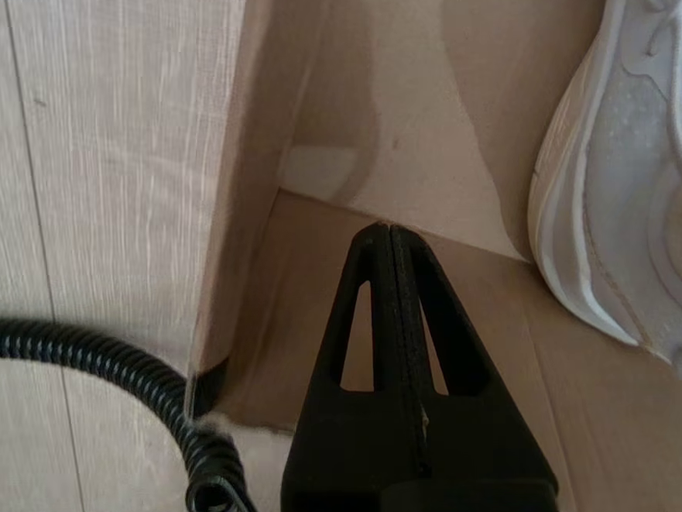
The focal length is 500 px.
Q1. What is the depth value of the black corrugated hose near x=81, y=357 in centimetres?
A1. 26.3 cm.

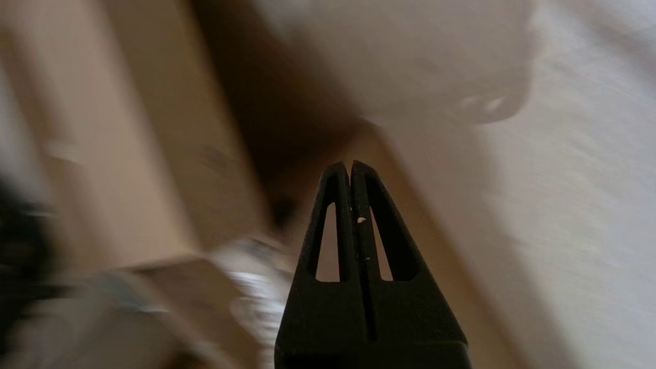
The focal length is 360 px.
Q2. What is the depth value of point x=403, y=164 in centimetres?
A2. 25.6 cm.

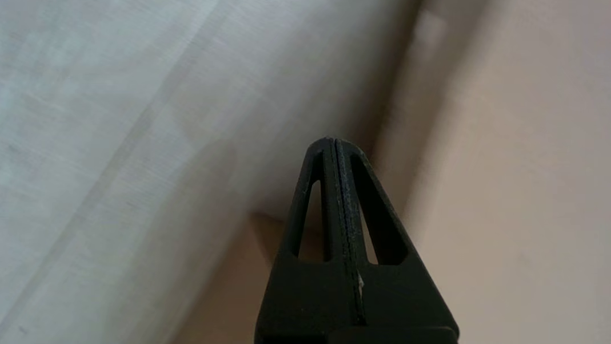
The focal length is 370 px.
Q3. What is the depth value of point x=88, y=80 in centimetres?
A3. 21.5 cm.

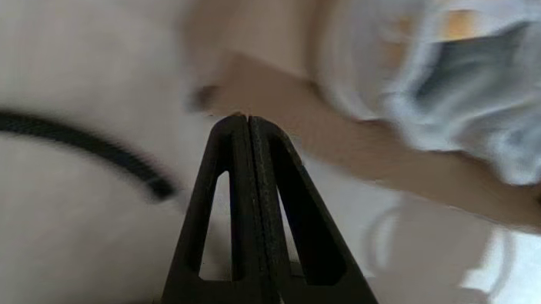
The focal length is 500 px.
Q4. What is the depth value of point x=11, y=172 in centimetres?
A4. 42.0 cm.

